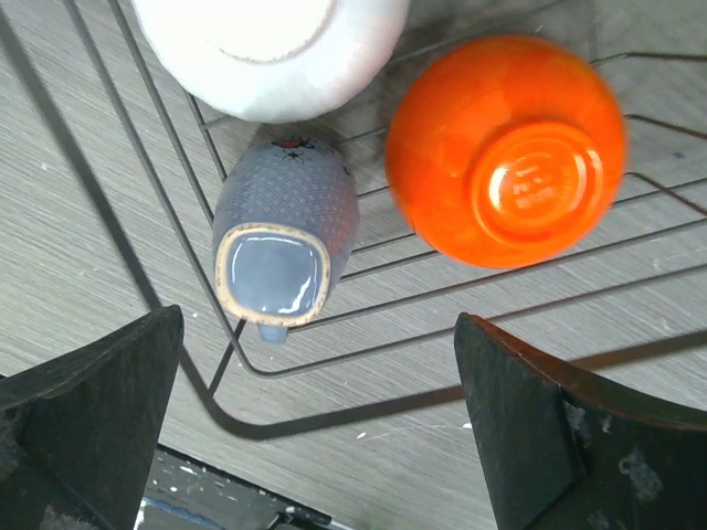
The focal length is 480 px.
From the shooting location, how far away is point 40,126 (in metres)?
0.255

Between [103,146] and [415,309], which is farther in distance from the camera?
[415,309]

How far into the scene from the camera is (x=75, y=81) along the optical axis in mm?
245

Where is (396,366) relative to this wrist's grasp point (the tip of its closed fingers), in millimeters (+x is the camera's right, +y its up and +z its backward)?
(42, -54, -190)

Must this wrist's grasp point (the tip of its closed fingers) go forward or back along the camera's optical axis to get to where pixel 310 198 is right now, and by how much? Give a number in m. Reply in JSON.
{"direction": "forward", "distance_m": 0.037}

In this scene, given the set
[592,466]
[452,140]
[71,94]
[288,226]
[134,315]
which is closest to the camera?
[592,466]

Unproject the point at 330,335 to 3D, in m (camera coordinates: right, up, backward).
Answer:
(-0.016, -0.048, -0.325)

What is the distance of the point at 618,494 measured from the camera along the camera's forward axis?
0.069m

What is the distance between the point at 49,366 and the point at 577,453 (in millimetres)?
100

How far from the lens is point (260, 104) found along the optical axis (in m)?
0.185

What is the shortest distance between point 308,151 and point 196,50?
64 millimetres

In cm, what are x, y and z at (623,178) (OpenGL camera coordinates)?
(15.3, 4.9, -28.0)

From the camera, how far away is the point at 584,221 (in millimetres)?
197

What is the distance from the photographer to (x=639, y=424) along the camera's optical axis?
65 millimetres

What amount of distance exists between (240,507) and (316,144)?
1.087 ft

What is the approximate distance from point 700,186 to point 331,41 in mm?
238

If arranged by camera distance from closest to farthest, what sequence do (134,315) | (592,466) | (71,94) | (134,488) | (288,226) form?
(592,466) < (134,488) < (288,226) < (71,94) < (134,315)

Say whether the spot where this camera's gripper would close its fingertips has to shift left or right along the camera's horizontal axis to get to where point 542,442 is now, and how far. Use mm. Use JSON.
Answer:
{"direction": "right", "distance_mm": 48}

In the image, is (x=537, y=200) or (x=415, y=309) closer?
(x=537, y=200)

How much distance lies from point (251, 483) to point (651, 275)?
1.109 feet

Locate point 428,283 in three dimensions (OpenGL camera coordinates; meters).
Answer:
(0.047, -0.012, -0.308)

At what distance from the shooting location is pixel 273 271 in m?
0.170

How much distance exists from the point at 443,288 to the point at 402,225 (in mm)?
53

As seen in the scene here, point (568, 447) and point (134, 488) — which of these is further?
point (134, 488)

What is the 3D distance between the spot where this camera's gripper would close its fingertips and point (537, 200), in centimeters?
10.1

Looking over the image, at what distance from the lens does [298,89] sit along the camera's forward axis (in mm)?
180

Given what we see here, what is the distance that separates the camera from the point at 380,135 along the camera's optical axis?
26.5 centimetres
